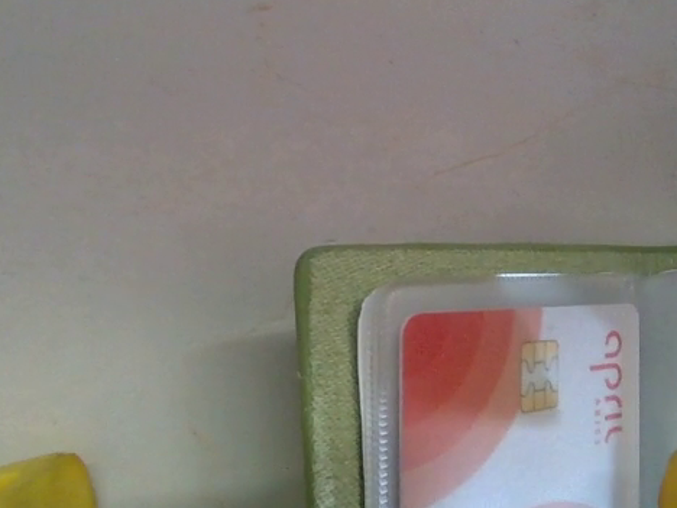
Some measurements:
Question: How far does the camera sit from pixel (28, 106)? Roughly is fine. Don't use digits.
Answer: Four inches.

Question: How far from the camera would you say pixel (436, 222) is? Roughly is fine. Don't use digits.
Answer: Four inches.

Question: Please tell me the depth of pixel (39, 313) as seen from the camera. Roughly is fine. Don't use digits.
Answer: Four inches.

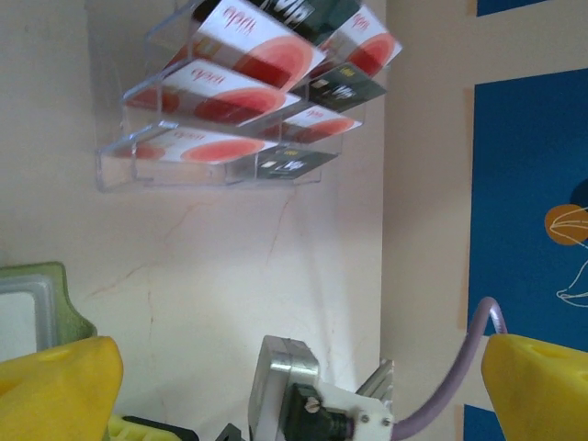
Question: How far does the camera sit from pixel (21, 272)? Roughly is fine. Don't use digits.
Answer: Six inches.

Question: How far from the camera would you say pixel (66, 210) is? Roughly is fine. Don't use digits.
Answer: Seven inches.

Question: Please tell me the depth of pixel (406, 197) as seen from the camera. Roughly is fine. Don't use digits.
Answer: Twenty-six inches.

